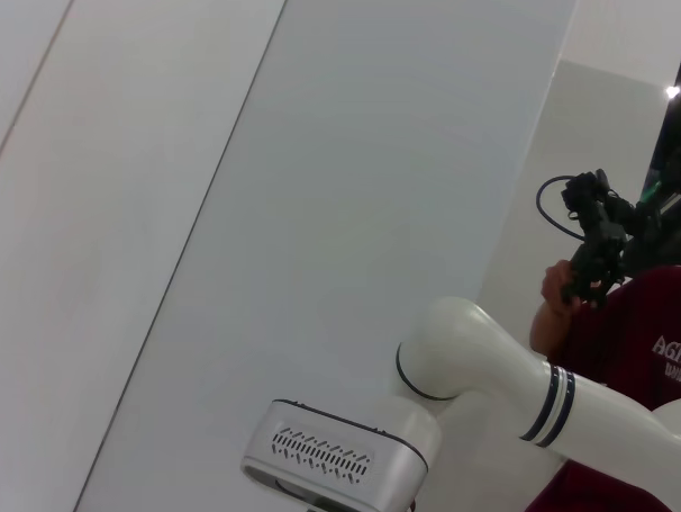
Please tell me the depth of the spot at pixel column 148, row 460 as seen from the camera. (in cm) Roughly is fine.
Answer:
roughly 88 cm
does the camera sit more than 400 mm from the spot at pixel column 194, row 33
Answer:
yes
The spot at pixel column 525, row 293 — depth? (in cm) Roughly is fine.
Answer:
roughly 181 cm
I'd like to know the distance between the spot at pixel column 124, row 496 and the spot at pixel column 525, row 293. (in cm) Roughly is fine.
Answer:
roughly 123 cm
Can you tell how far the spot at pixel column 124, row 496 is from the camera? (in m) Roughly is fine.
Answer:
roughly 0.87 m
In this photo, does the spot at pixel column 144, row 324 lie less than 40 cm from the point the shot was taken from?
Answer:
no
